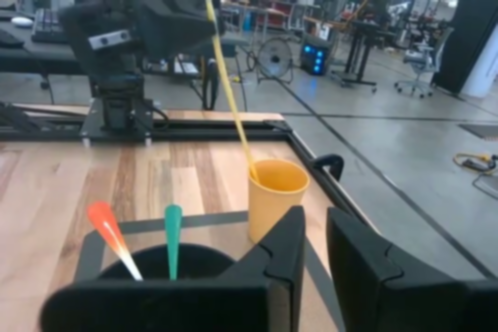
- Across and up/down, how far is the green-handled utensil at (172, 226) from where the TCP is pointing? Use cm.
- Shift 12.5 centimeters to the left and 10.4 centimeters down.
